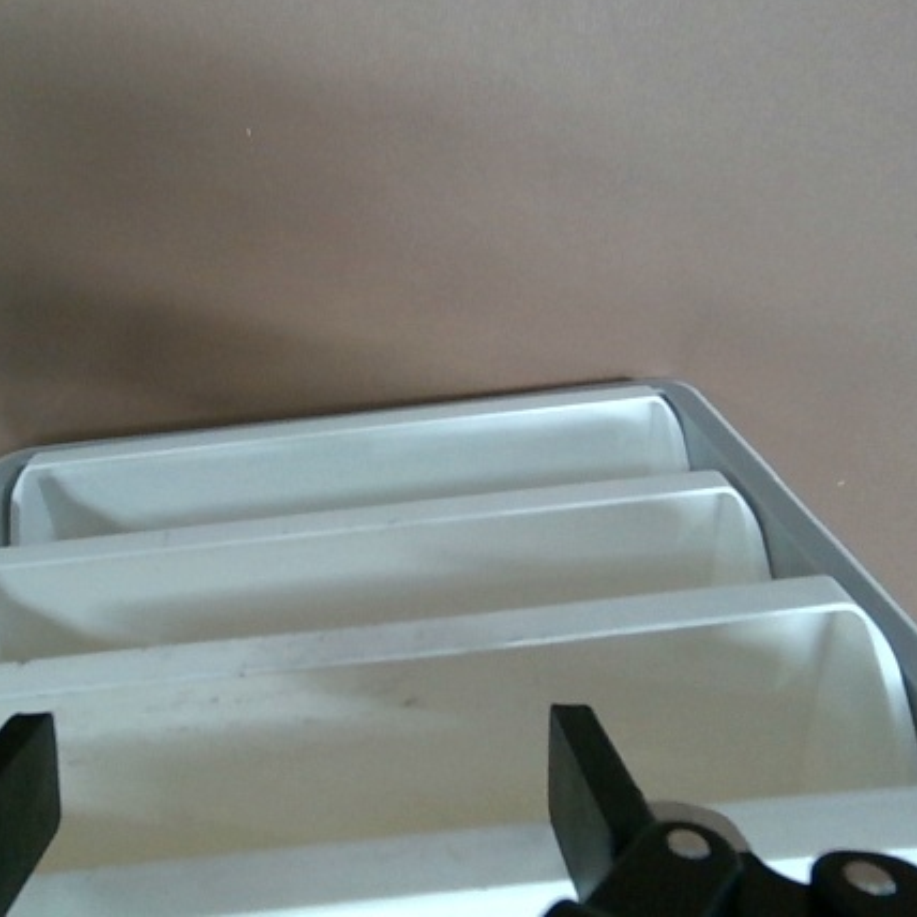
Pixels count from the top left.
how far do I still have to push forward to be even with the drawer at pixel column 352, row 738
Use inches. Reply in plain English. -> Counting only the direction the gripper points, the drawer at pixel column 352, row 738 is ahead of the jaw tips by 1.7 inches.
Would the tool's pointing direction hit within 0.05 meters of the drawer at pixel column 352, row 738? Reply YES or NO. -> YES
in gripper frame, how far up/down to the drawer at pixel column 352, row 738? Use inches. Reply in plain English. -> In gripper coordinates, the vertical correction needed to align with the drawer at pixel column 352, row 738 is 0.9 inches down.
